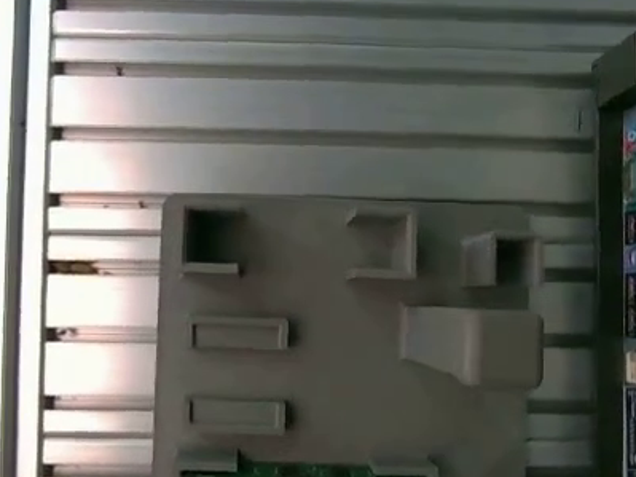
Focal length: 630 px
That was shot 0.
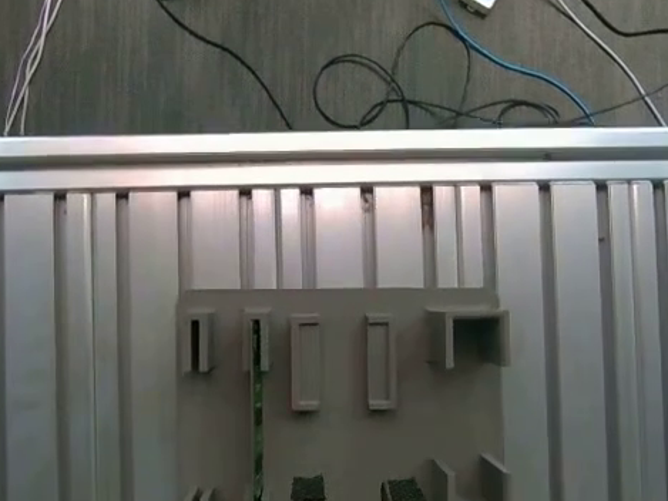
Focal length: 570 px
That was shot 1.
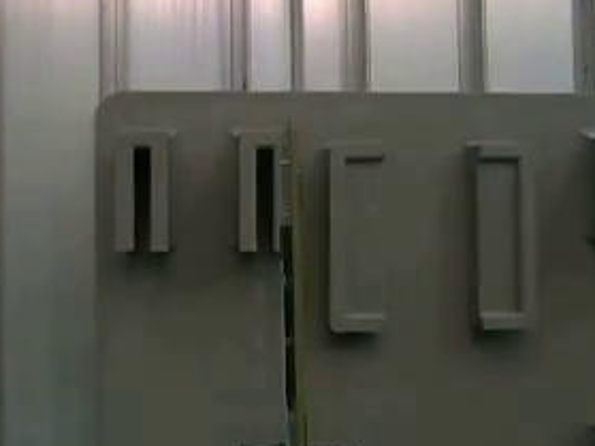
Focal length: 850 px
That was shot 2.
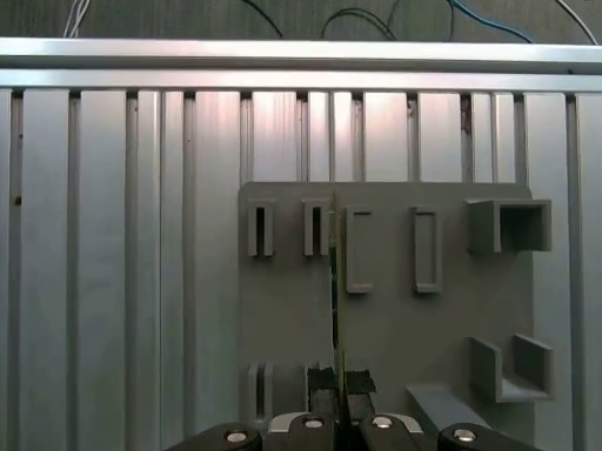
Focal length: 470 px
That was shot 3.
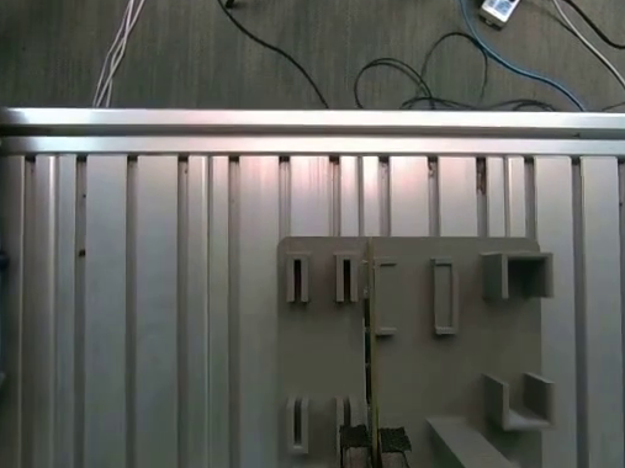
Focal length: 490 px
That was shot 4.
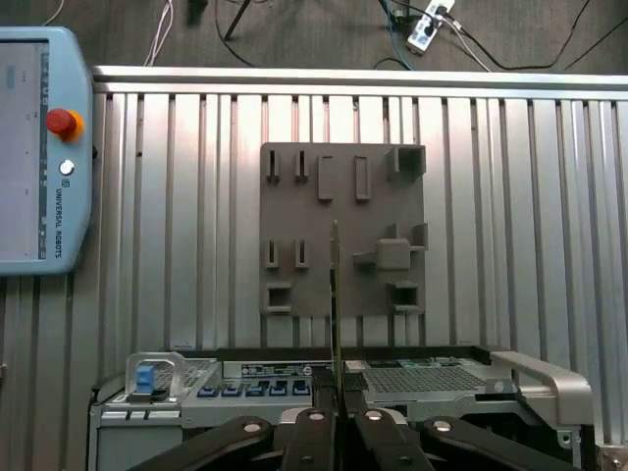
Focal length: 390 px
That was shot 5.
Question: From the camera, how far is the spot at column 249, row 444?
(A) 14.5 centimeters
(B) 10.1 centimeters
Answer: (B) 10.1 centimeters

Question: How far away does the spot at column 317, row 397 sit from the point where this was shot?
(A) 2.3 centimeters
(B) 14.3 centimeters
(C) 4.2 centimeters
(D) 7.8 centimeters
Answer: (B) 14.3 centimeters

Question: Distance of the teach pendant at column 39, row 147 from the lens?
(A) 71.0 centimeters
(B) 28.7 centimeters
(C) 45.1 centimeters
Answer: (C) 45.1 centimeters

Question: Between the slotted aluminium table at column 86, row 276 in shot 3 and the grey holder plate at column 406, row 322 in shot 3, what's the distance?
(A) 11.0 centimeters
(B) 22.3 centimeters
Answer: (B) 22.3 centimeters

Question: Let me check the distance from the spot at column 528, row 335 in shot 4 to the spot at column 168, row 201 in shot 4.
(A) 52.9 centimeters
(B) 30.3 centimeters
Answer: (B) 30.3 centimeters

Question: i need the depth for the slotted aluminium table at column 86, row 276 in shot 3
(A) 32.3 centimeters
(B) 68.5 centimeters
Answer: (A) 32.3 centimeters

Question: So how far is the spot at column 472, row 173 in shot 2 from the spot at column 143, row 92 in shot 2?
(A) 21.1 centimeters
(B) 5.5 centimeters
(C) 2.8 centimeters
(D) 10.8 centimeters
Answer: (D) 10.8 centimeters

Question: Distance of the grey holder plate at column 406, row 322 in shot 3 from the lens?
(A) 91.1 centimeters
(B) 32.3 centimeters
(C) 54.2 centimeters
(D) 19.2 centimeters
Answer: (B) 32.3 centimeters

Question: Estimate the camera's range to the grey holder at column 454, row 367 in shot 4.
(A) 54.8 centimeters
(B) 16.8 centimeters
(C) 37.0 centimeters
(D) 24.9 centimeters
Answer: (C) 37.0 centimeters

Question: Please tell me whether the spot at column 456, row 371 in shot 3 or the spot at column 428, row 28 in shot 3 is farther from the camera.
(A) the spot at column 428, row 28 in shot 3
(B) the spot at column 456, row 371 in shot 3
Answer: (A) the spot at column 428, row 28 in shot 3

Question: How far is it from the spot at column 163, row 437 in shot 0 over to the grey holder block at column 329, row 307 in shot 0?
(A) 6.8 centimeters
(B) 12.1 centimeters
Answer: (B) 12.1 centimeters

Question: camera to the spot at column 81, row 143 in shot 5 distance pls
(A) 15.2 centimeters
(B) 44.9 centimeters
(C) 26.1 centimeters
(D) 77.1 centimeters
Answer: (B) 44.9 centimeters

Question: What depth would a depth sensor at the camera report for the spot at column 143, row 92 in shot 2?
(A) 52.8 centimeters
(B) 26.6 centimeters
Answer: (B) 26.6 centimeters

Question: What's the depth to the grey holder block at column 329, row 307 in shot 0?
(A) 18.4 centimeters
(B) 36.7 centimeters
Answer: (B) 36.7 centimeters

